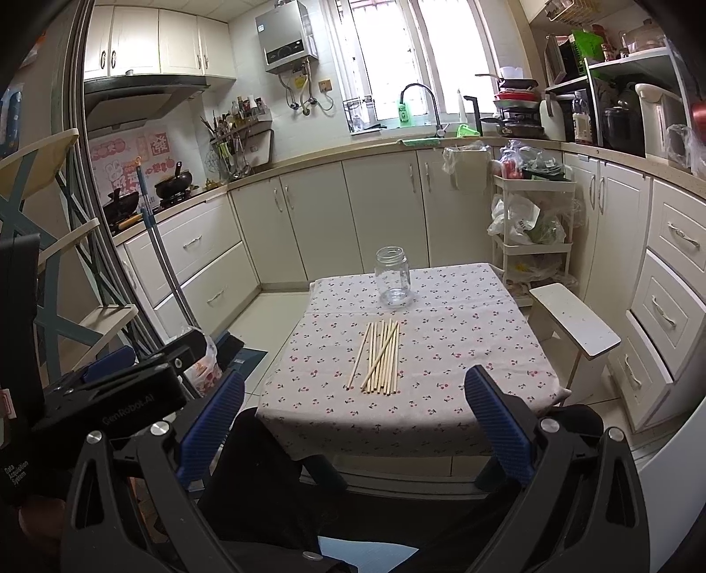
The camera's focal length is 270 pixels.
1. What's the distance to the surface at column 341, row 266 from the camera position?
1.603 m
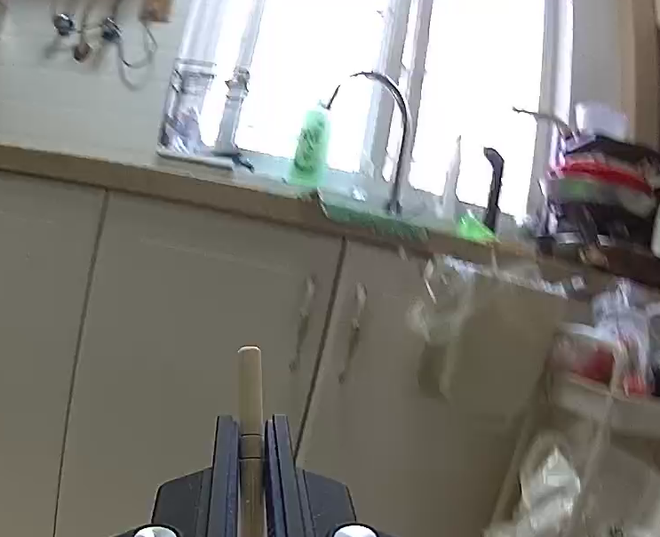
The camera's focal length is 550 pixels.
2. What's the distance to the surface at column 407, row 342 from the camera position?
0.839 m
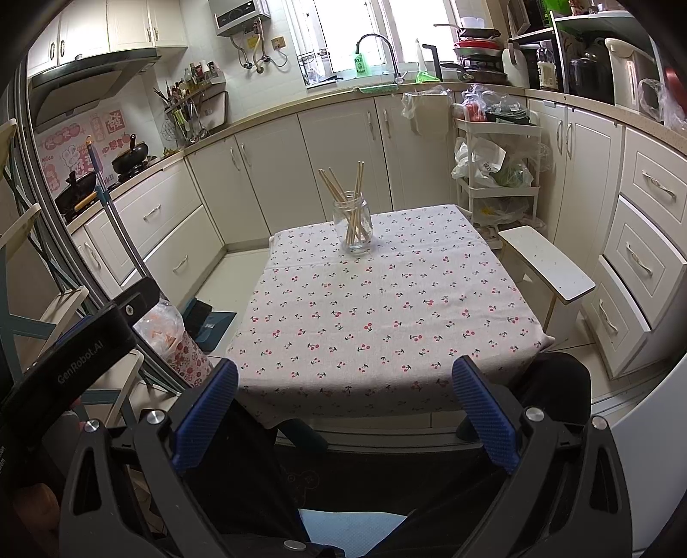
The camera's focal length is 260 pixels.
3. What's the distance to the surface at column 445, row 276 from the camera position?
0.477 m
